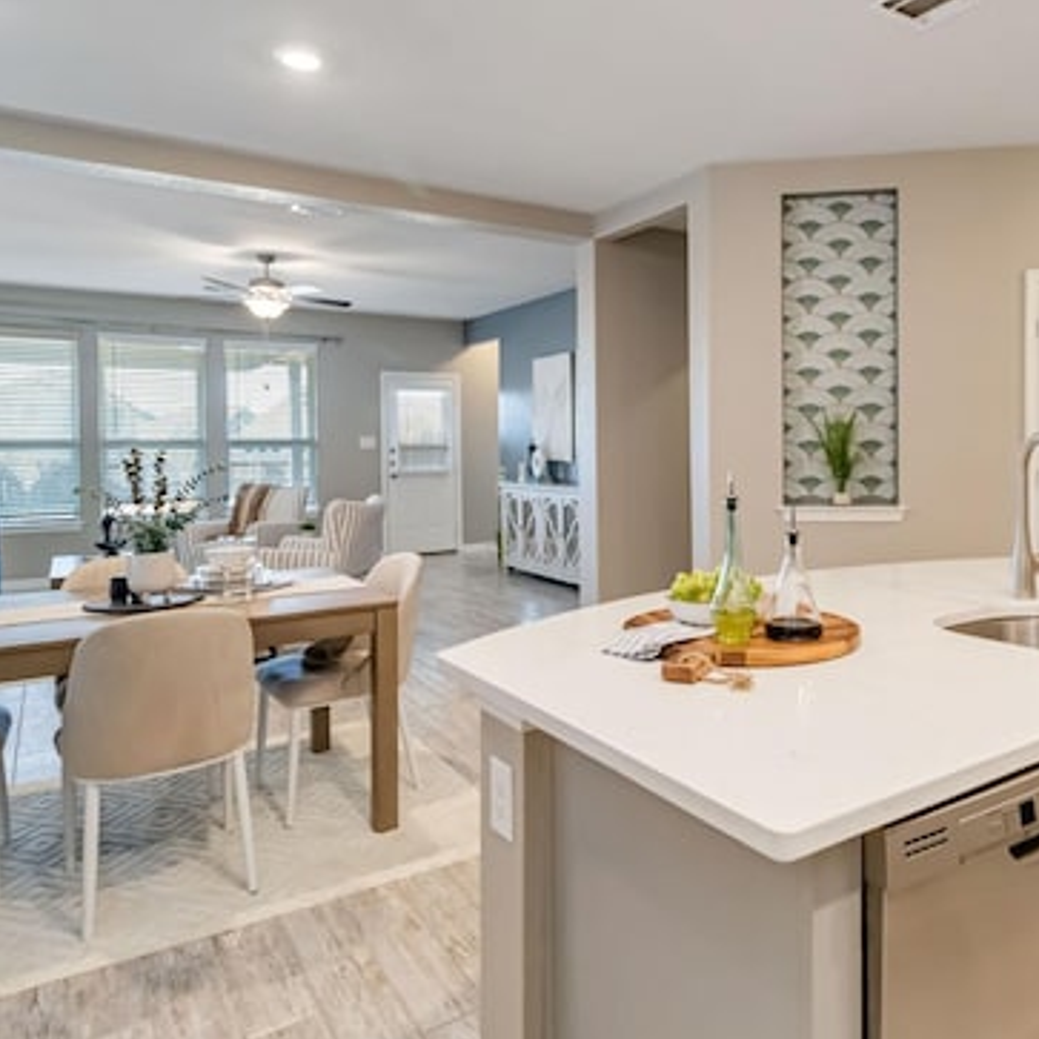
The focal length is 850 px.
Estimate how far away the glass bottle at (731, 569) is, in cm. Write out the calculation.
Opposite edges: (731, 478), (737, 655)
Real size: about 31.9 cm
Apparent size = sqrt((737 - 731)^2 + (655 - 478)^2) = 177 px
Distance = focal length * real size / apparent size = 850 * 31.9 / 177 = 153.2 cm
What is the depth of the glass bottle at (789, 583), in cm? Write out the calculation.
Opposite edges: (786, 508), (816, 639)
Real size: about 25.7 cm
Apparent size = sqrt((816 - 786)^2 + (639 - 508)^2) = 134 px
Distance = focal length * real size / apparent size = 850 * 25.7 / 134 = 163.0 cm
